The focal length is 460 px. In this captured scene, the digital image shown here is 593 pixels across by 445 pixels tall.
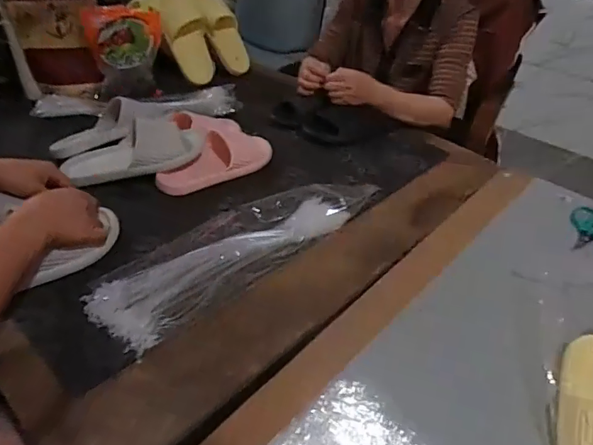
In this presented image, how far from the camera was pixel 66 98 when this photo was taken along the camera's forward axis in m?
1.069

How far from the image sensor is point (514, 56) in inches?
62.01

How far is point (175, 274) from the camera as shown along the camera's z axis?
63.4 cm

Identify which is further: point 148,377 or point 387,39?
point 387,39

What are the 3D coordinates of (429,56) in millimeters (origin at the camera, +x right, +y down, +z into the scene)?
(368, -459, 1285)

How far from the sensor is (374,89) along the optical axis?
1.076 m

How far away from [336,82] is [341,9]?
431 millimetres

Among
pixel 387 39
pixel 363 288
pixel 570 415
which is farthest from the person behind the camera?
pixel 387 39

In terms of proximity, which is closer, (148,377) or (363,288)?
(148,377)

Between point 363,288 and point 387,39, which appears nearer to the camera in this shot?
point 363,288

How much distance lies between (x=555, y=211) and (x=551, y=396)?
17.05 inches

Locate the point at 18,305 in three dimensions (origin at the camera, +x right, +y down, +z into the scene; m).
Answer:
(-0.366, 0.109, 0.583)

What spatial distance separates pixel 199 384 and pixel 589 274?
0.607 m

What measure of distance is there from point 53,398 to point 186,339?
157 mm

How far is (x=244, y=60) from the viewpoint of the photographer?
1.355 metres

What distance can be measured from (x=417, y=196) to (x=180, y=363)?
0.552 metres

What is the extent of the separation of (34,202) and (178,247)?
20.0cm

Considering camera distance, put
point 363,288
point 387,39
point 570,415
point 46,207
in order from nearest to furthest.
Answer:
point 570,415
point 46,207
point 363,288
point 387,39

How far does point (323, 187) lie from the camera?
79.9cm

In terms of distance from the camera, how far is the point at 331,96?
105.0cm

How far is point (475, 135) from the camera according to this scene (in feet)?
4.805

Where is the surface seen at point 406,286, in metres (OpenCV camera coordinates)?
(0.163, 0.095, 0.688)

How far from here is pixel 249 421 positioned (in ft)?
1.668
